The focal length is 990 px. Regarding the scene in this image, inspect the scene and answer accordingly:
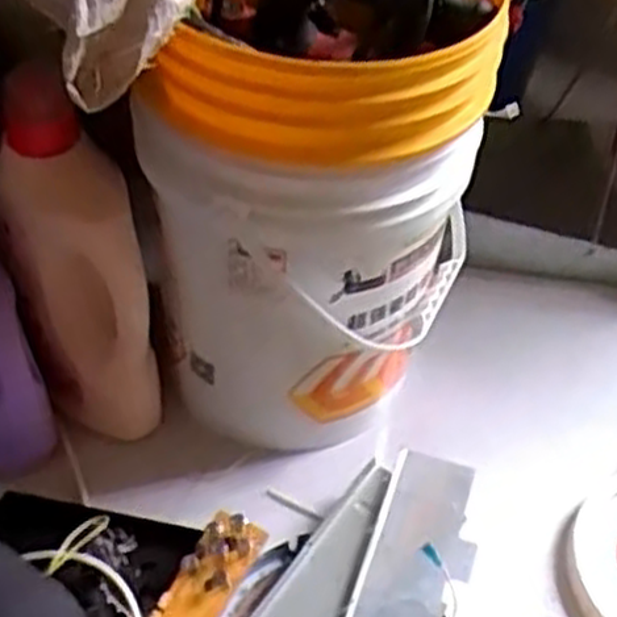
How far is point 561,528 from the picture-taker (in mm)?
953

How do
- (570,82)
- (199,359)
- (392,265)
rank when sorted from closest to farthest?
(392,265), (199,359), (570,82)

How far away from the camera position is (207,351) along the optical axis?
944 millimetres

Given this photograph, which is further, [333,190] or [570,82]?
[570,82]

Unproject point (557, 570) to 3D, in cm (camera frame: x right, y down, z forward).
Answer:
(22.9, 24.1, 91.8)

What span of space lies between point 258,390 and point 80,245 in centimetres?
21.9

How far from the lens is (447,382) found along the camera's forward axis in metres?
1.04

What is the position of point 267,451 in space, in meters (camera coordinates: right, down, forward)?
(-0.042, 0.146, 1.017)

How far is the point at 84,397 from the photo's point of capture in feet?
3.24

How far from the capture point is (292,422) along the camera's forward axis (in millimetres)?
991

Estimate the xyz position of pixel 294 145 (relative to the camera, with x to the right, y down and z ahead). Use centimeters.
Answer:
(-1.1, -11.9, 72.2)

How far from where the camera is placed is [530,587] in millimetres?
900

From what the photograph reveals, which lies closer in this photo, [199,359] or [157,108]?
[157,108]

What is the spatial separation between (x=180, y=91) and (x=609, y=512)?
1.930 feet

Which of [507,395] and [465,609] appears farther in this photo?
[507,395]

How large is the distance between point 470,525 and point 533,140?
0.64 metres

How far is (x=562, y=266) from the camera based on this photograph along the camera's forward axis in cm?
120.0

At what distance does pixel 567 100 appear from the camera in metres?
1.34

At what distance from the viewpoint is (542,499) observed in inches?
38.23

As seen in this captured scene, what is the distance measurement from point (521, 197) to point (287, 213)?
74.6 centimetres

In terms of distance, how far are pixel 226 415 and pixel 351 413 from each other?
4.94 inches

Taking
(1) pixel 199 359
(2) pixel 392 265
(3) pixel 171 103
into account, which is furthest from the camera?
(1) pixel 199 359

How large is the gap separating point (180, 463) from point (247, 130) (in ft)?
1.44
